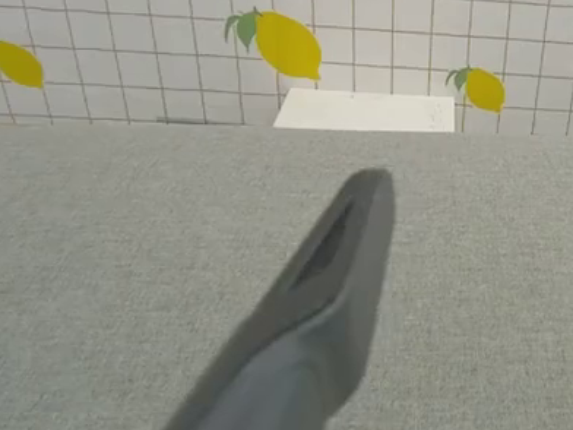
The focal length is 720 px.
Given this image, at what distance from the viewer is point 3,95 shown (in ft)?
3.461

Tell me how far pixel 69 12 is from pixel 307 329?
37.45 inches

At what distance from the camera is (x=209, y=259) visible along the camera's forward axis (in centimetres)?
35.0

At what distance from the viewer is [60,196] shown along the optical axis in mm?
414

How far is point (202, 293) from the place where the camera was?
33.2 cm

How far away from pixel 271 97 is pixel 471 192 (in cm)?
63.6

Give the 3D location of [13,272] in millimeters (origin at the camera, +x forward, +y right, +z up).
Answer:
(363, -115, -24)

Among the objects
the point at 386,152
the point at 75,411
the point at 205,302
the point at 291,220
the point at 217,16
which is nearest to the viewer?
the point at 75,411

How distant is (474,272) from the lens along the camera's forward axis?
31.8 cm

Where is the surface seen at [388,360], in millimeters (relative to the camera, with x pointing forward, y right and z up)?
(285, 39, -57)

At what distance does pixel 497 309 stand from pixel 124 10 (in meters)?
0.768

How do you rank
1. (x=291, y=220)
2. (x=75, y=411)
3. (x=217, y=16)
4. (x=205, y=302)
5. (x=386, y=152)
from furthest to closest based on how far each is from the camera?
(x=217, y=16) → (x=386, y=152) → (x=291, y=220) → (x=205, y=302) → (x=75, y=411)

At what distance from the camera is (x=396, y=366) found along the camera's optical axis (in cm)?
28.2

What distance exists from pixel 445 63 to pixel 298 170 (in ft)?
1.834

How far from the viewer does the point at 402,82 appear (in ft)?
3.068

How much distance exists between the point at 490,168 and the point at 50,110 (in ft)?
2.570

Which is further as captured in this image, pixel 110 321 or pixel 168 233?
pixel 168 233

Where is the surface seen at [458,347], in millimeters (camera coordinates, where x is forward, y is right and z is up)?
(284, 67, -53)

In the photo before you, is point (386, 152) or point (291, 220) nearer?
point (291, 220)

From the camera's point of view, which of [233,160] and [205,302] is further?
[233,160]

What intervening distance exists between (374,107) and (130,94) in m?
0.320

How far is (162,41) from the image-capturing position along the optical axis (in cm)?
96.4

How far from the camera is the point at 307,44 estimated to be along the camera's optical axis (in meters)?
0.928
